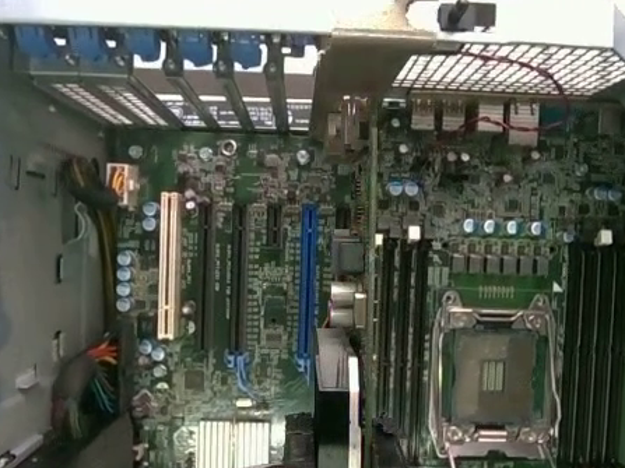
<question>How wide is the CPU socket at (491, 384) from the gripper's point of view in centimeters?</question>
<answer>7.6 cm</answer>
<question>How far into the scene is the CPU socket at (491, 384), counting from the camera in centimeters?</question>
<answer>33.7 cm</answer>
